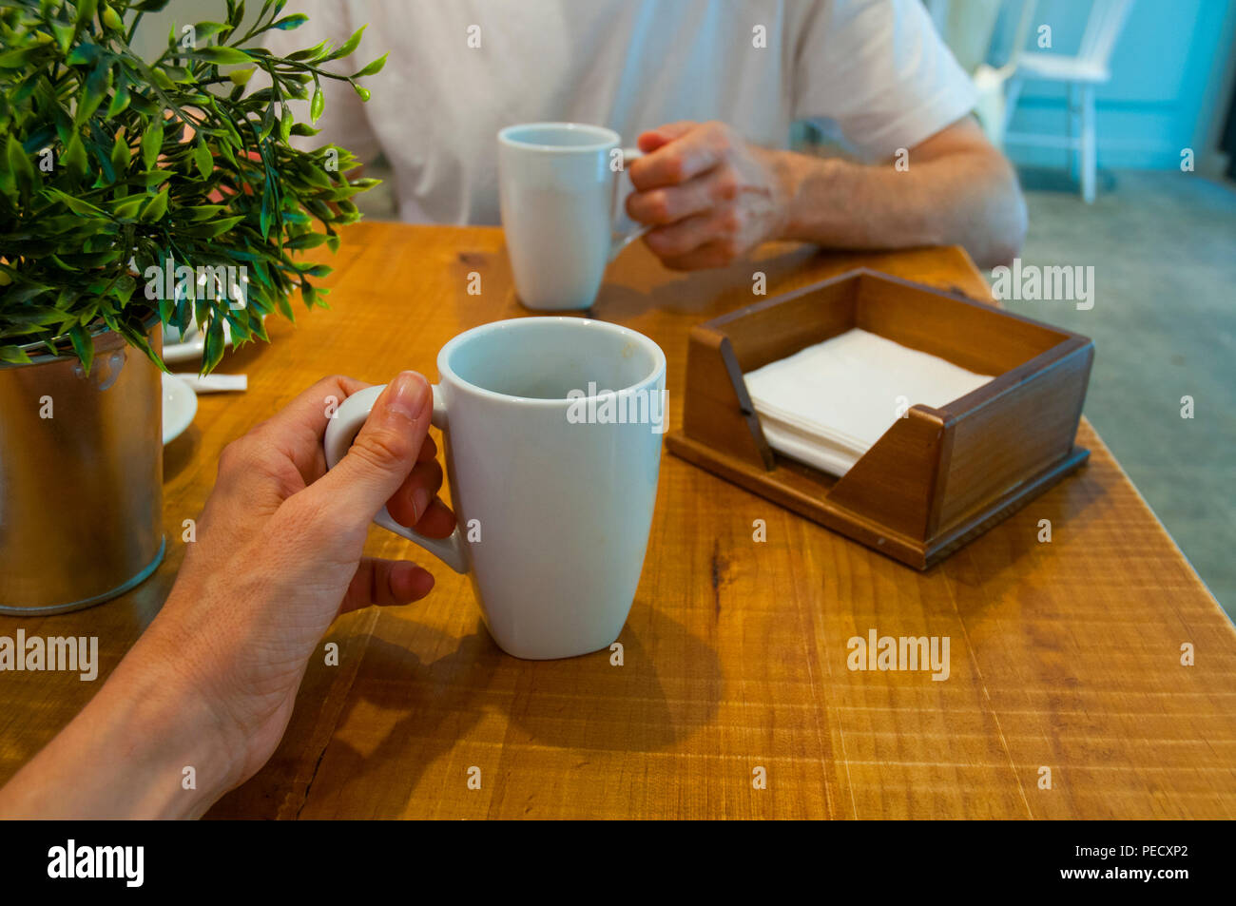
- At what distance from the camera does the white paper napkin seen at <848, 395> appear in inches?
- 29.8 in
